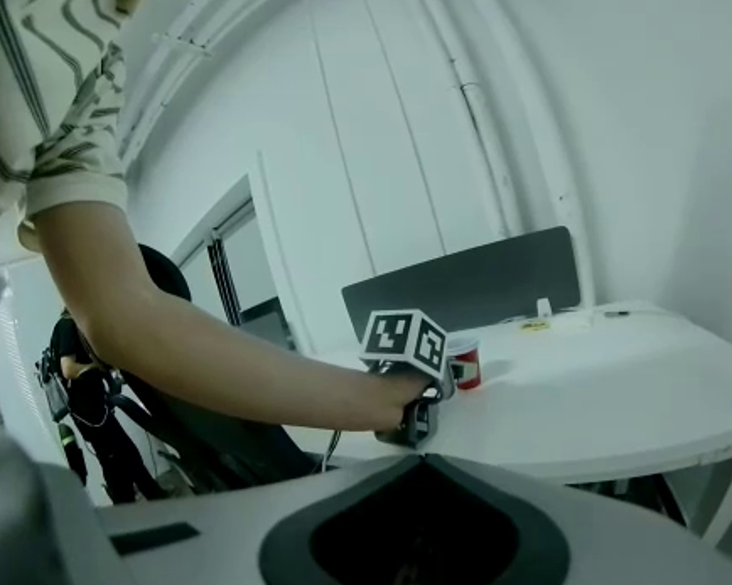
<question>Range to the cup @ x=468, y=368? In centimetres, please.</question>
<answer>Approximately 36 centimetres</answer>
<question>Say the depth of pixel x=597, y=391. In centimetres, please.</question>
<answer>Approximately 24 centimetres</answer>
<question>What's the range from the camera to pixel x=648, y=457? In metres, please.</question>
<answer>Approximately 0.12 metres</answer>
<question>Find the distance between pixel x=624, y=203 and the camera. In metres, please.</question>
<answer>Approximately 0.54 metres</answer>
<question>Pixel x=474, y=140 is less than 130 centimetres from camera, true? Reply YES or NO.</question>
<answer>YES</answer>
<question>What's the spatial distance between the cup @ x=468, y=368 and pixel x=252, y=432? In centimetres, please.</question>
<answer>Approximately 32 centimetres</answer>
